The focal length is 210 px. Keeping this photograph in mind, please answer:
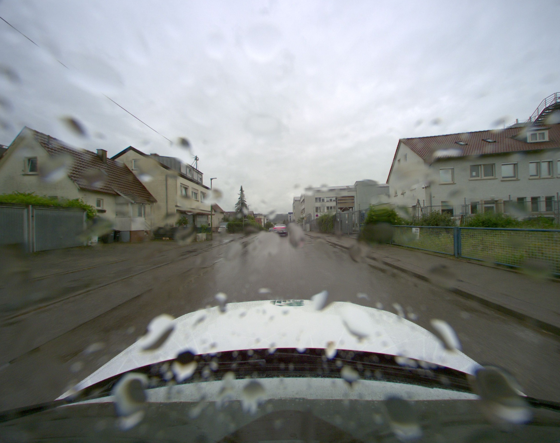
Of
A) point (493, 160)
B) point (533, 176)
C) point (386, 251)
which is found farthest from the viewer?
point (533, 176)

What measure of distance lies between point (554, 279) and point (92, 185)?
21617 millimetres

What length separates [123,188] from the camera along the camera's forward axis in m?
17.7

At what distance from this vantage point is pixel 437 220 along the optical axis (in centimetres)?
1295

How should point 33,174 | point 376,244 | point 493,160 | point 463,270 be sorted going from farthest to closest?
1. point 493,160
2. point 33,174
3. point 376,244
4. point 463,270

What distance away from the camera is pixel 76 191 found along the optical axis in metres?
13.4

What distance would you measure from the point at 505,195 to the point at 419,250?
57.0 feet

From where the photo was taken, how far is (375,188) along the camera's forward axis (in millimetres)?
68433

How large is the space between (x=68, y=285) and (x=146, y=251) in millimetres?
6504

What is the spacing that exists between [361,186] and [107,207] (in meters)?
66.7

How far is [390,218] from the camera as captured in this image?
1258 centimetres

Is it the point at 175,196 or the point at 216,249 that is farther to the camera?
the point at 175,196

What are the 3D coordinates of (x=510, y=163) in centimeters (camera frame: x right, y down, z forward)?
(2016, -497, 1868)

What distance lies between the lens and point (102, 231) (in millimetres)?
14965

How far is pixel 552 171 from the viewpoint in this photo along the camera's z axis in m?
18.1

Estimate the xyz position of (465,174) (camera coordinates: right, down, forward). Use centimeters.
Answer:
(1672, -414, 1934)

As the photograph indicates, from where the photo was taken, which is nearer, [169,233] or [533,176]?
[169,233]

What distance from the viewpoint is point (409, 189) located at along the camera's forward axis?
23808mm

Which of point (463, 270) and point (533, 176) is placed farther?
point (533, 176)

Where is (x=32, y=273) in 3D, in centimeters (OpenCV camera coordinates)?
(-797, 165, 664)

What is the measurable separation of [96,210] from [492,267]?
801 inches

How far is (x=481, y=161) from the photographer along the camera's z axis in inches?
751

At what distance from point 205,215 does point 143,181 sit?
957 centimetres
